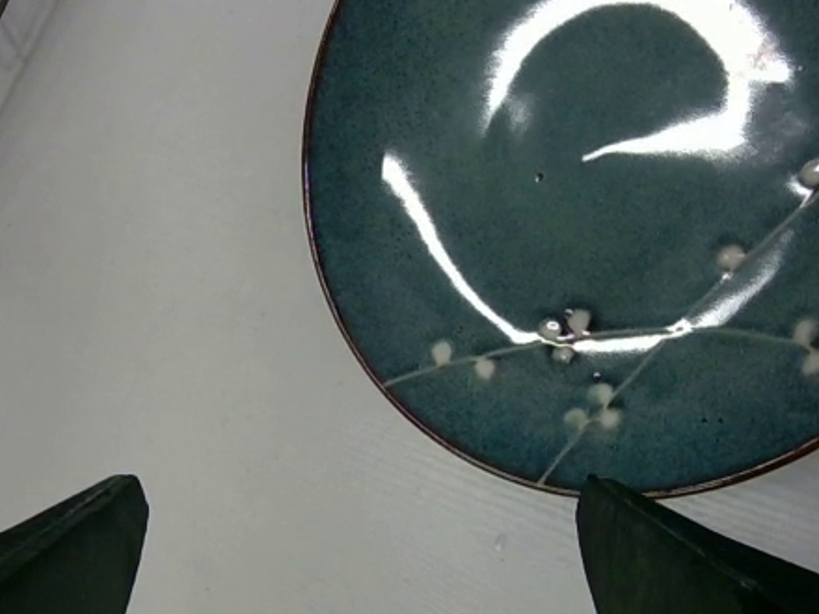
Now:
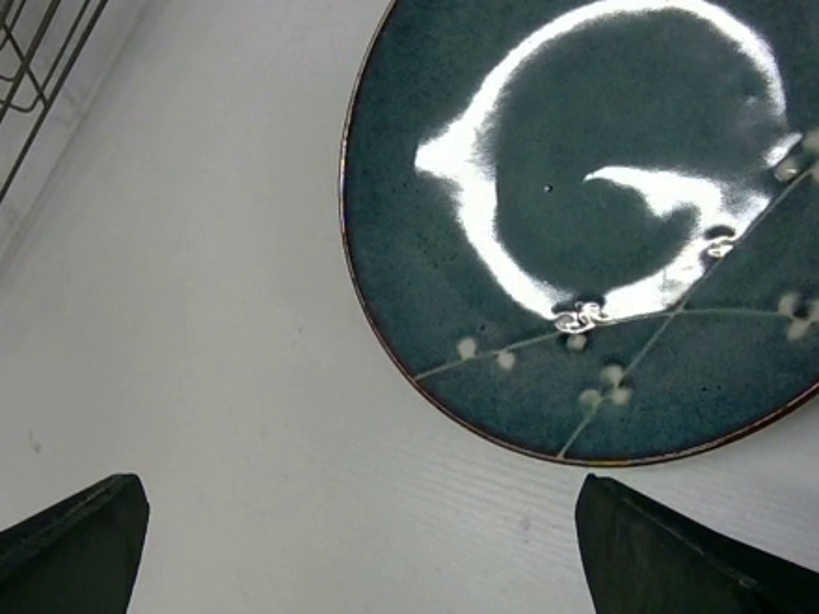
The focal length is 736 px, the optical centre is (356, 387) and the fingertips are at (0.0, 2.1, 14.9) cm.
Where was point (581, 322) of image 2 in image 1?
[568, 333]
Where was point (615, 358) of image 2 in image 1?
[605, 375]
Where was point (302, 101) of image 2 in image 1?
[264, 55]
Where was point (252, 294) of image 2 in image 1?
[210, 272]
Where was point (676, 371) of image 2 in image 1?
[673, 396]
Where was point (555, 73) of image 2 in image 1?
[550, 42]
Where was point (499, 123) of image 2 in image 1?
[485, 101]
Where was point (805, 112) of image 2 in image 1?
out of view
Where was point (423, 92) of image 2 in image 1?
[398, 56]
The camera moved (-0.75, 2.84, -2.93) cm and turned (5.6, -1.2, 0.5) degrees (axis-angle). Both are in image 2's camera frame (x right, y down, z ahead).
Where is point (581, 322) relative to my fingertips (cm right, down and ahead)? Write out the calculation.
Same point in image 1: (568, 333)
Lens distortion: small
Without the rotation = (568, 333) rotated by (-5.6, 1.2, -0.5) degrees = (584, 403)
Disparity in y = 403 − 322 = 81 px
Pixels from centre = 403 − 387 = 16 px
Depth = (focal length × move down − pixels from centre × move ahead) ÷ disparity = (736 × 2.84 − 16 × (-2.93)) ÷ 81 = (2090.24 − (-46.88)) ÷ 81 = 2137.12 ÷ 81 = 26.4 cm
Right of the camera = (x − centre x) × depth ÷ focal length = (581 − 356) × 26.4 ÷ 736 = 8.1 cm
Down from the camera = (y − centre y) × depth ÷ focal length = (322 − 387) × 26.4 ÷ 736 = -2.3 cm
Offset = (right, down, depth) − fingertips = (8.1, -2.3, 26.4) − (0.0, 2.1, 14.9) = (8.1, -4.4, 11.5) cm
Between the fingers? no
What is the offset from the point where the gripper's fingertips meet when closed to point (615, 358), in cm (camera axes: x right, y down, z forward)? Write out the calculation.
Same point in image 1: (605, 375)
Lens distortion: small
Without the rotation = (605, 375) rotated by (-5.6, 1.2, -0.5) degrees = (623, 445)
Disparity in y = 445 − 358 = 87 px
Pixels from centre = 445 − 387 = 58 px
Depth = (focal length × move down − pixels from centre × move ahead) ÷ disparity = (736 × 2.84 − 58 × (-2.93)) ÷ 87 = (2090.24 − (-169.94)) ÷ 87 = 2260.18 ÷ 87 = 26.0 cm
Right of the camera = (x − centre x) × depth ÷ focal length = (615 − 356) × 26.0 ÷ 736 = 9.1 cm
Down from the camera = (y − centre y) × depth ÷ focal length = (358 − 387) × 26.0 ÷ 736 = -1.0 cm
Offset = (right, down, depth) − fingertips = (9.1, -1.0, 26.0) − (0.0, 2.1, 14.9) = (9.1, -3.1, 11.1) cm
Between the fingers? no
